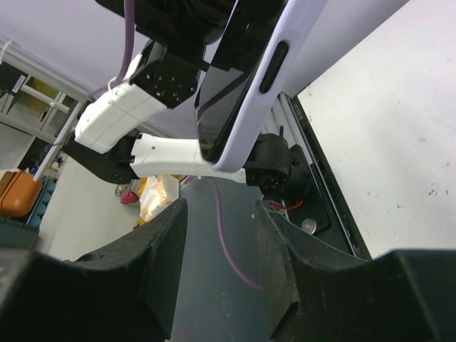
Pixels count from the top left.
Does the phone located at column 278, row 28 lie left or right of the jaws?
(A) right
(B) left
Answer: A
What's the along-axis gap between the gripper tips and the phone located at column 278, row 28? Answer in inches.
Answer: 0.4 in
